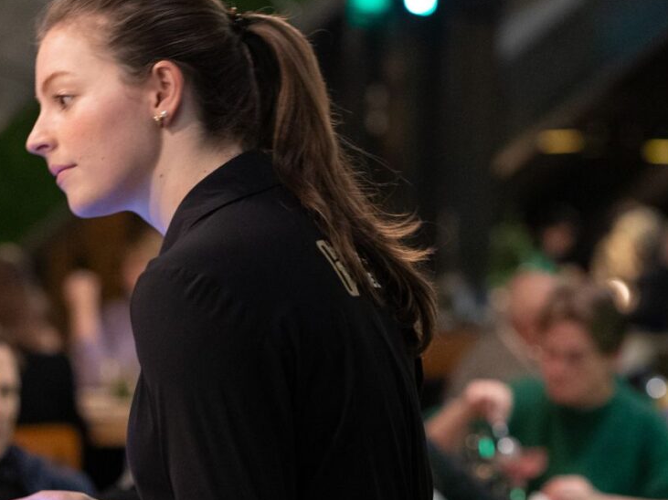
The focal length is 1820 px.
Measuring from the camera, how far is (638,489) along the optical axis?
4.58 metres

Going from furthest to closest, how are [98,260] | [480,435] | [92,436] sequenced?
[98,260] → [92,436] → [480,435]

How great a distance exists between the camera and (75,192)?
1.76 metres

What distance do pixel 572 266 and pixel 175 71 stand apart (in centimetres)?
1353

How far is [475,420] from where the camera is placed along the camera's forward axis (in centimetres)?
430

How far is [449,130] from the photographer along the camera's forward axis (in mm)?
12519

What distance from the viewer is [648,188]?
55.6 ft

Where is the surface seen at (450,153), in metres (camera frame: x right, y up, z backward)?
(0.81, 0.67, -12.60)

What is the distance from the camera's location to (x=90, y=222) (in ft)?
34.9

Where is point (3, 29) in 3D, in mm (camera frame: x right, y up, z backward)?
(-1517, 1013, -8376)

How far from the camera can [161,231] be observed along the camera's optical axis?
183 centimetres

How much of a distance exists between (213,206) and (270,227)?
6cm

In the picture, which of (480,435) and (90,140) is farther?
(480,435)

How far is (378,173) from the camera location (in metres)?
11.7

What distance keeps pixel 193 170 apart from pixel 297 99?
0.14 meters

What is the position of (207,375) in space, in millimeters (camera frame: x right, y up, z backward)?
(-111, -110, -1611)

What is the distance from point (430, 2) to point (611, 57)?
2765 mm

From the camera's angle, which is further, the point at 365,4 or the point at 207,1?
the point at 365,4

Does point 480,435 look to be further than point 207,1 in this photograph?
Yes

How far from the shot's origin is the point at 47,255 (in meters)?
10.5

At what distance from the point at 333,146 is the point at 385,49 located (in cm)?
1018

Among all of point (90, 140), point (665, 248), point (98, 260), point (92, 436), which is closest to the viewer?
point (90, 140)

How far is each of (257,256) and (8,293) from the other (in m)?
5.13
